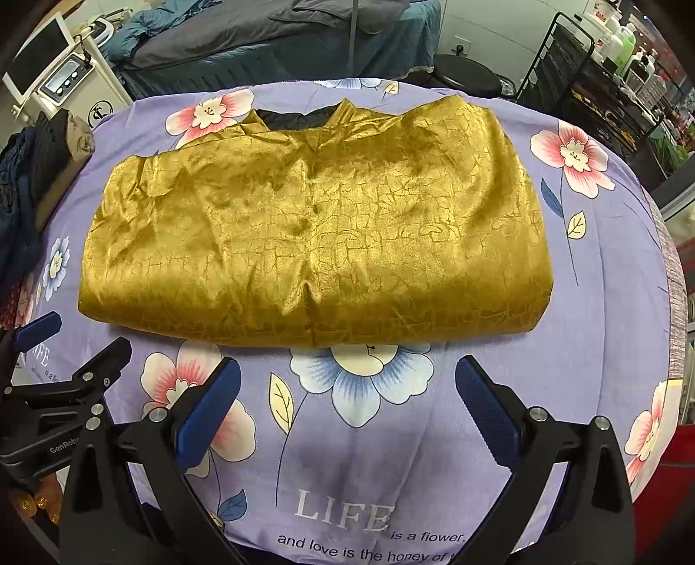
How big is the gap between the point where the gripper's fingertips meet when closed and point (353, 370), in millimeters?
128

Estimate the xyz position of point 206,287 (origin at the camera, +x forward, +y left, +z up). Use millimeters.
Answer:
(210, 121, -5)

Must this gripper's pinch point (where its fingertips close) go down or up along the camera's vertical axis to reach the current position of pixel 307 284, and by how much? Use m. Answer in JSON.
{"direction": "up", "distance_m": 0.034}

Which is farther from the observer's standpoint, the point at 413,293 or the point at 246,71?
the point at 246,71

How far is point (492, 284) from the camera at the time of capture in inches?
7.50

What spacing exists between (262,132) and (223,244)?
149mm

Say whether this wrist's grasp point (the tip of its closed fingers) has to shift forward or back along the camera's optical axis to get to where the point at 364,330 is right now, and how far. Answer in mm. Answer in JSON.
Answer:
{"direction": "forward", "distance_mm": 80}

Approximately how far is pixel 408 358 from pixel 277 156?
24.4 centimetres

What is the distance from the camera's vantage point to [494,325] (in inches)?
7.96

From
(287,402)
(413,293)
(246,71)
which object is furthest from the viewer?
(246,71)

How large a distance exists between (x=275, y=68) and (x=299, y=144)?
2.519 feet

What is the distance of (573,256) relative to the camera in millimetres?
246

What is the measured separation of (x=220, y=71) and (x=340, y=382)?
1.196 m

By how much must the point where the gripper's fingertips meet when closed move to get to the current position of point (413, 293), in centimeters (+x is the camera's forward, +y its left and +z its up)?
(6.9, -5.0, 2.8)

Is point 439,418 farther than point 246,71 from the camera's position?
No

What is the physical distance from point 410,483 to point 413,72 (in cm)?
107.2

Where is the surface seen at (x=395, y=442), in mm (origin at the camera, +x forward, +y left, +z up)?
(219, -48, -154)

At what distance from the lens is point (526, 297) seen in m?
0.191

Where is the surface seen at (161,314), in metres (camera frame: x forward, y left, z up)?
(0.205, 0.172, -0.030)

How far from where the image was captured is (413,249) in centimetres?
20.0

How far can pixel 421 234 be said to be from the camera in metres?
0.201

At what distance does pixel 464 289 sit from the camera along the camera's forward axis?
19.3cm

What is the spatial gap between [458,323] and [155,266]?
277 millimetres

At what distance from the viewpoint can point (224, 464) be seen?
0.218 m

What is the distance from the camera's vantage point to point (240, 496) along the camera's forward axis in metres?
0.203

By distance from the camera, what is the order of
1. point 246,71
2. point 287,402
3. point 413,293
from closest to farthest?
1. point 413,293
2. point 287,402
3. point 246,71
